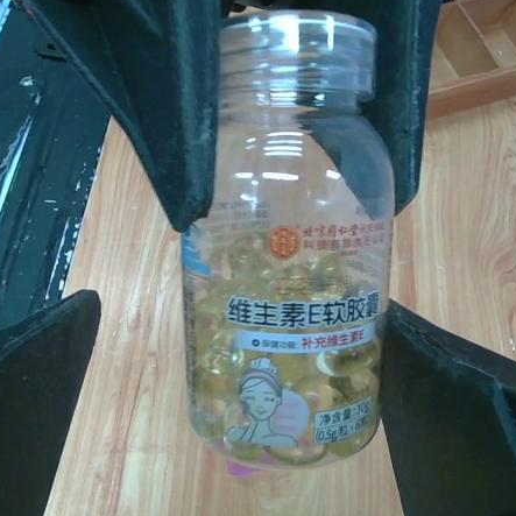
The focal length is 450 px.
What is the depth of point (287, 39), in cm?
8.5
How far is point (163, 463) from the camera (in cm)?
30.1
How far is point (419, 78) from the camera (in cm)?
10.9
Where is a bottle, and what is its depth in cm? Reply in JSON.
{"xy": [287, 258], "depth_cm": 9.0}
